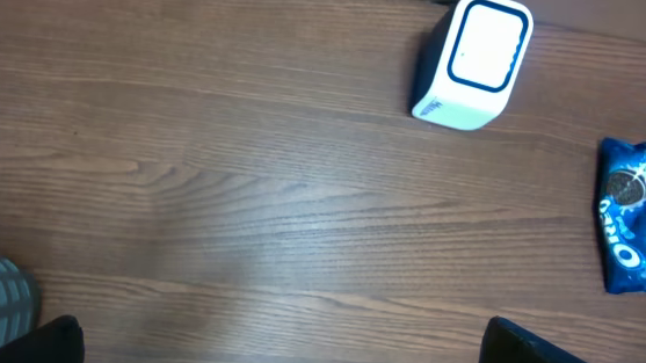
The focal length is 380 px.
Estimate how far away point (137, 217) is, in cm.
40.7
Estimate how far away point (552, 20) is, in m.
0.50
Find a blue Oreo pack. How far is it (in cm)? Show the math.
Location: (621, 196)
Endpoints: (621, 142), (621, 292)
Span in the image = 292 - 142 = 150 px
Actual span: about 18.8 cm
Depth = focal length * actual span / span in the image = 380 * 18.8 / 150 = 47.6 cm
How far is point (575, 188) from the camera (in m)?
0.48
